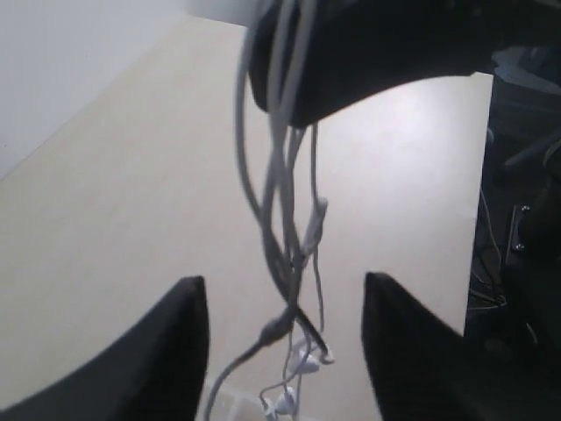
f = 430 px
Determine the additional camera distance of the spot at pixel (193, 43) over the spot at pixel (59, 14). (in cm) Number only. 26.5
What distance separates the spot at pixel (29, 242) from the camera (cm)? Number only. 60.3
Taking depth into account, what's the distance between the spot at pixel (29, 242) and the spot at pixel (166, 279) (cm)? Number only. 20.9
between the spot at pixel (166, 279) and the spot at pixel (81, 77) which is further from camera spot at pixel (81, 77)
